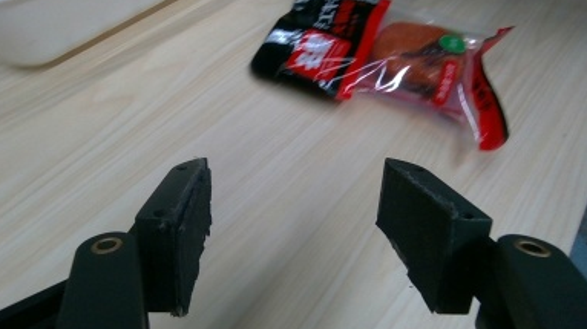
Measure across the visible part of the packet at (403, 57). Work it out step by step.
Physical span ≈ 14.4 cm
Endpoints: (281, 16), (491, 87)
Span in the image = √((491 - 281)² + (87 - 16)²) = 222 px
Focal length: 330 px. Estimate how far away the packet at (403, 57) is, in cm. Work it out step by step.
Distance from the camera = focal length · physical span / span in the image = 330 · 14.4 / 222 = 21.4 cm
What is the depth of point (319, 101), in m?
0.209
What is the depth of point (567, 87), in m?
0.234
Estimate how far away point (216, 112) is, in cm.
19.8
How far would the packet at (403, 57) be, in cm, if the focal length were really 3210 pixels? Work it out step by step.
Distance from the camera = focal length · physical span / span in the image = 3210 · 14.4 / 222 = 208.2 cm
